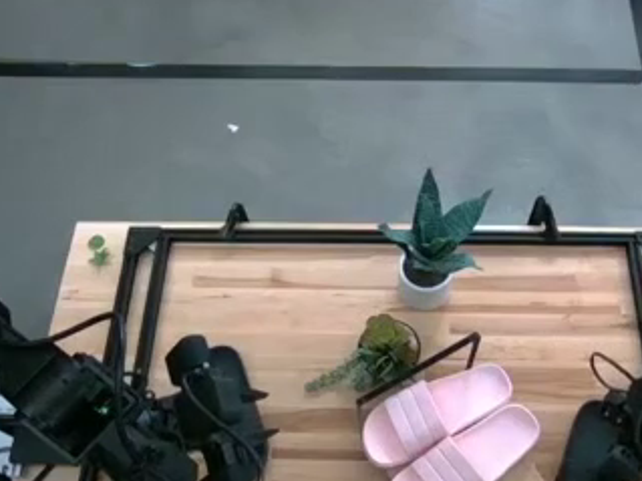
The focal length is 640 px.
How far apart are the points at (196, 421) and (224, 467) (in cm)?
5.9
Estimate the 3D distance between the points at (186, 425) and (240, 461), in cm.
7.4
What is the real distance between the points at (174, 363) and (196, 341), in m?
0.038
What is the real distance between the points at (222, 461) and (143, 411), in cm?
9.7
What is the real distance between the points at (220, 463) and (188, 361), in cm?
11.5
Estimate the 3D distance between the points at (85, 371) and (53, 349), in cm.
4.3
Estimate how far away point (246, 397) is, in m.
0.737
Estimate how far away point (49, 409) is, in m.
0.549
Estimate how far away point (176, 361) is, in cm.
70.3
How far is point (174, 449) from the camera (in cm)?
55.8
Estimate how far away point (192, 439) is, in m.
0.641
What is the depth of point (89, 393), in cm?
56.6
